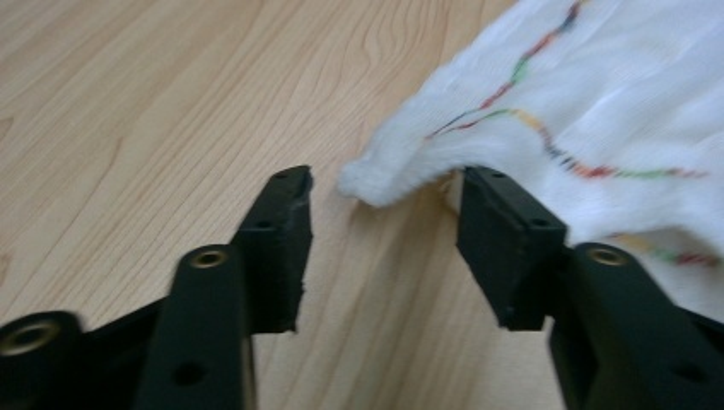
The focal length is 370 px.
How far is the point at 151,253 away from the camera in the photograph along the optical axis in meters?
0.144

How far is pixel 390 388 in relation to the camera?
0.118 metres

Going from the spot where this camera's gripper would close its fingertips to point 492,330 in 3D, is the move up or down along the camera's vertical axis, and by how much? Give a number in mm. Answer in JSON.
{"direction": "down", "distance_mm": 35}

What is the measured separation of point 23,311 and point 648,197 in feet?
0.733

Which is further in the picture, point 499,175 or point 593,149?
point 593,149

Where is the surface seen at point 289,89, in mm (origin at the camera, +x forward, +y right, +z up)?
(173, -33, 54)

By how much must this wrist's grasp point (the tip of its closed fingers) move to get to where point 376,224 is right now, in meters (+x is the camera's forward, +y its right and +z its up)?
(0.029, -0.005, -0.001)

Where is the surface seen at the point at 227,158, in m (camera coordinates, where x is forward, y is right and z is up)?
(0.160, -0.057, 0.020)

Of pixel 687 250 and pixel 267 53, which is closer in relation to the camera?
pixel 687 250

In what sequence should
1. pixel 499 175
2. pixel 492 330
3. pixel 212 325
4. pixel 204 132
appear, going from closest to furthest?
pixel 212 325 → pixel 499 175 → pixel 492 330 → pixel 204 132

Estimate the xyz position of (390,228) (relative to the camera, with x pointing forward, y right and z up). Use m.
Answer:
(0.141, 0.011, -0.009)

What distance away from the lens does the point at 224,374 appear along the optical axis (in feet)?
0.160

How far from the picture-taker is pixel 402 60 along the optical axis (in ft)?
0.574

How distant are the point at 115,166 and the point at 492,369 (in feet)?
0.568

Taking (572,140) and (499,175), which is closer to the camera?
(499,175)

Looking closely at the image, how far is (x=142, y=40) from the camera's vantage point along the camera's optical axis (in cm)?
19.7

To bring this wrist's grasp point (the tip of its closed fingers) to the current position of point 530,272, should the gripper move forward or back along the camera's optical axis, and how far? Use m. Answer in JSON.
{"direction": "back", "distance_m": 0.037}

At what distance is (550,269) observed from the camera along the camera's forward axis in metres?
0.076

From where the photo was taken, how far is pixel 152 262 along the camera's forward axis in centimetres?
14.3

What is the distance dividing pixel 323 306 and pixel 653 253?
0.347 ft

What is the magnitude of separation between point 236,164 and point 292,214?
0.087 m

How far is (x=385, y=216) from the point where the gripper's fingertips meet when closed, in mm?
30

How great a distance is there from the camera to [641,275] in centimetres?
6.6

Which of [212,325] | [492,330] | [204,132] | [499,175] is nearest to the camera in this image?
[212,325]

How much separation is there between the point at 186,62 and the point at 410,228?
0.467 ft

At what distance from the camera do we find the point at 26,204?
159 millimetres

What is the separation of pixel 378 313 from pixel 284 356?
0.114 feet
